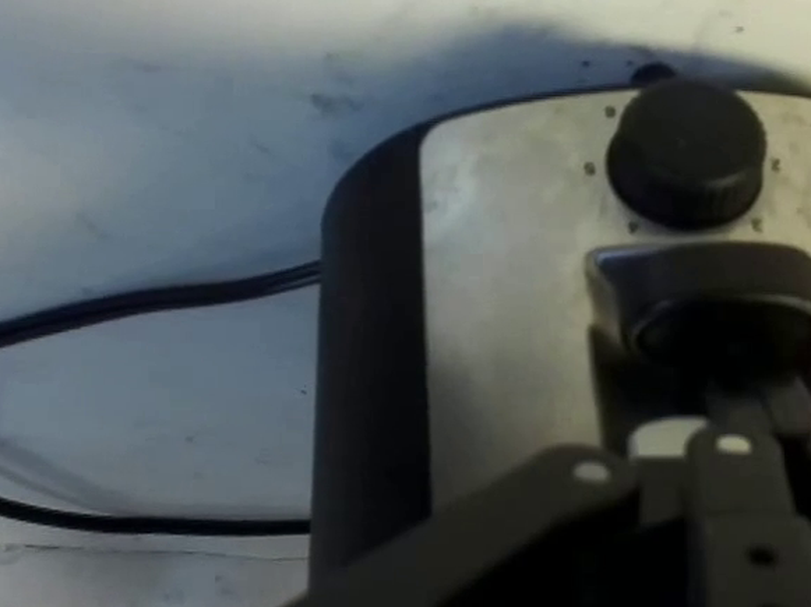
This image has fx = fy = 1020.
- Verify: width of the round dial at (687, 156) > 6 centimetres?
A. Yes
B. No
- B. No
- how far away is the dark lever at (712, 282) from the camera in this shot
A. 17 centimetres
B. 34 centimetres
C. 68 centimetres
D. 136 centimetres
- A. 17 centimetres
